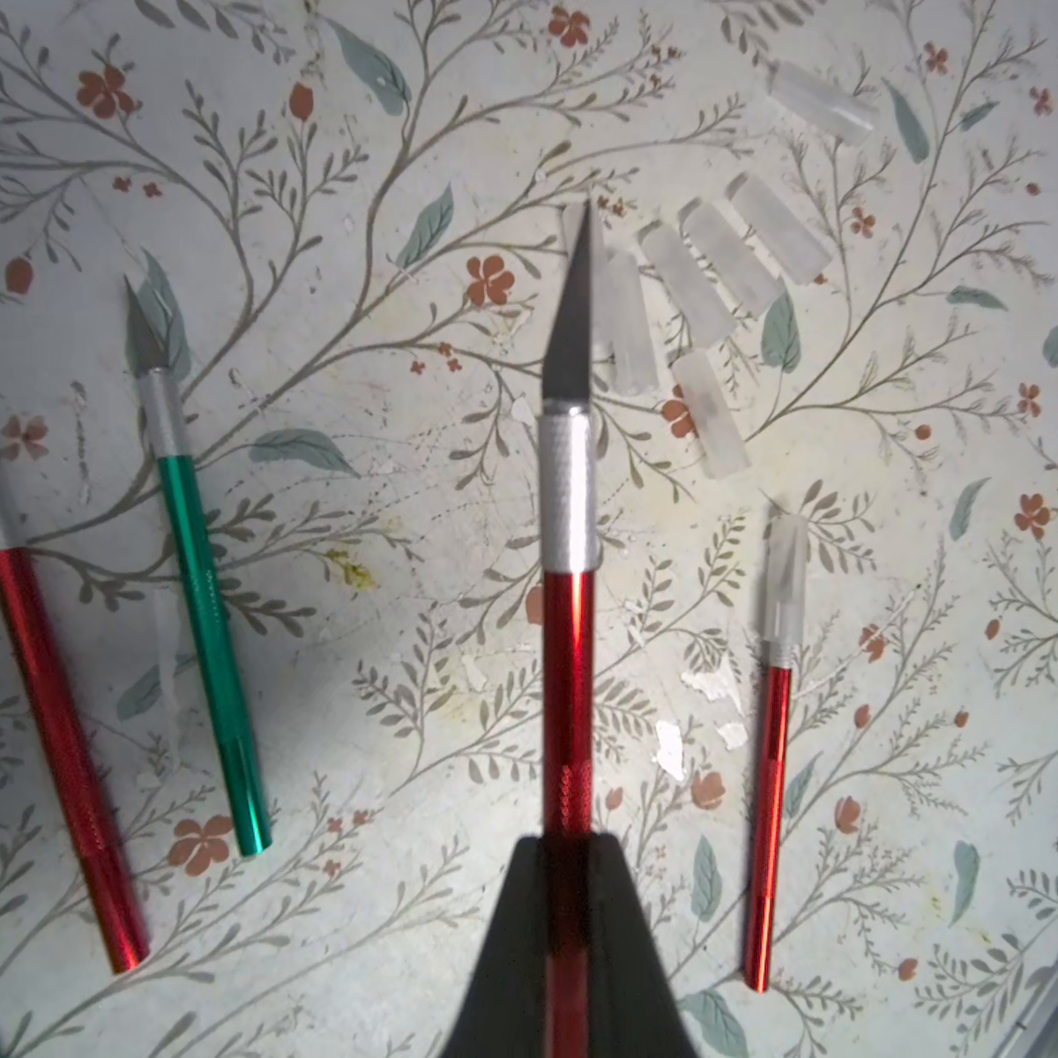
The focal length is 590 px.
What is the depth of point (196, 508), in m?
0.148
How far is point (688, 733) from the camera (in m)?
0.191
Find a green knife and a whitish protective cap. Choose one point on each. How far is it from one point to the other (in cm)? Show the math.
Green knife: at (160, 398), depth ~ 14.5 cm
Whitish protective cap: at (700, 391), depth ~ 19.4 cm
Gap in the image plane ~ 14.5 cm
Depth gap = 19.4 - 14.5 = 4.9 cm
Total distance = sqrt(gap in the image plane**2 + depth gap**2) = sqrt(14.5**2 + 4.9**2) = 15.3 cm
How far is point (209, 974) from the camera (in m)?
0.146
